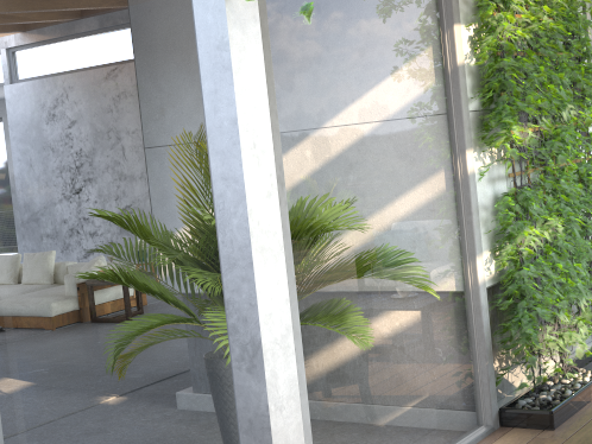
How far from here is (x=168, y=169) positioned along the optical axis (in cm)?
418

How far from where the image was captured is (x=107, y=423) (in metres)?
4.55

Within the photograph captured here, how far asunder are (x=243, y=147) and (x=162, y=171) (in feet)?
1.59

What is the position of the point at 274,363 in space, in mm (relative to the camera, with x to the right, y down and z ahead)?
(-83, 532, 3964)

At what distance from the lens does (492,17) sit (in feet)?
17.9

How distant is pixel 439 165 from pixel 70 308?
1958mm

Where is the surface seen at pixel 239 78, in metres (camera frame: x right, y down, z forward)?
(-0.21, -0.53, 3.86)

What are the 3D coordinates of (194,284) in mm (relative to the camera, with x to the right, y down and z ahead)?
(-404, 247, 4180)

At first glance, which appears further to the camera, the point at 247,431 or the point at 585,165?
the point at 585,165

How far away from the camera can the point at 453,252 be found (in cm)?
538

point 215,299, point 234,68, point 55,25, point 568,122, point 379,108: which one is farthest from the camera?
point 568,122

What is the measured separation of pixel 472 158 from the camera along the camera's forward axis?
553 cm

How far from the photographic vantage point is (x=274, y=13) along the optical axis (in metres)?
4.16

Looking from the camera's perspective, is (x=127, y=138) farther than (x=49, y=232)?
No

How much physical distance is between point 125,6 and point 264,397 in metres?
1.65

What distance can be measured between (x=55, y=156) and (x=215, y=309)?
1.04 m

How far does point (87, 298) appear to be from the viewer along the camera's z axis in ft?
14.8

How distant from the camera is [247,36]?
3917 millimetres

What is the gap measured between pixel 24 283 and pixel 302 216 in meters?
1.38

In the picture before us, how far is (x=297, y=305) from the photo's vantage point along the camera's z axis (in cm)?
414

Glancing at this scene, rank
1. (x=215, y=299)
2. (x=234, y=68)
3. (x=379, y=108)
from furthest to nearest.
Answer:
(x=379, y=108), (x=215, y=299), (x=234, y=68)

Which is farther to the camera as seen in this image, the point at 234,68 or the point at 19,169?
the point at 19,169

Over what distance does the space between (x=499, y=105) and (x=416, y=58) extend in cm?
62
